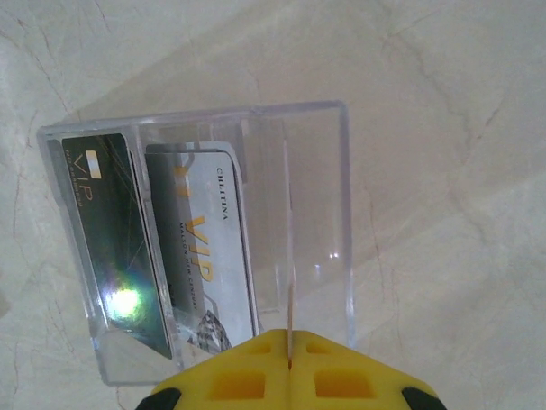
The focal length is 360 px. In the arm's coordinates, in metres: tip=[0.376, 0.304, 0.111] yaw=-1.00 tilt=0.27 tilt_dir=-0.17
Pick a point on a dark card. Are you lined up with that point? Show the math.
Dark card: pixel (113, 234)
Going straight down, the gripper lands at: (254, 241)
Offset right in the picture: about -0.059 m
Offset up in the picture: about 0.016 m
Picture right, in the arm's axes = (cos(yaw), sin(yaw)) = (cos(-1.00), sin(-1.00)) = (0.540, -0.841)
Picture up, in the arm's axes = (-sin(yaw), cos(yaw)) = (0.841, 0.540)
Move = offset right * picture right + offset up * picture up = -0.059 * (0.540, -0.841) + 0.016 * (0.841, 0.540) = (-0.018, 0.058) m
Target = tip + move = (0.376, 0.304) + (-0.018, 0.058) = (0.358, 0.362) m
Distance to move = sqrt((-0.018)^2 + 0.058^2) = 0.061 m
Lined up (within 0.02 m)? 0.061 >= 0.02, so no
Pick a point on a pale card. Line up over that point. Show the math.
Pale card: pixel (212, 244)
Going straight down, the gripper lands at: (254, 241)
Offset right in the picture: about -0.020 m
Offset up in the picture: about 0.015 m
Picture right, in the arm's axes = (cos(yaw), sin(yaw)) = (cos(-1.00), sin(-1.00)) = (0.540, -0.841)
Picture up, in the arm's axes = (-sin(yaw), cos(yaw)) = (0.841, 0.540)
Move = offset right * picture right + offset up * picture up = -0.020 * (0.540, -0.841) + 0.015 * (0.841, 0.540) = (0.002, 0.025) m
Target = tip + move = (0.376, 0.304) + (0.002, 0.025) = (0.378, 0.329) m
Distance to move = sqrt(0.002^2 + 0.025^2) = 0.025 m
Lined up to begin with (within 0.02 m)? 0.025 >= 0.02, so no
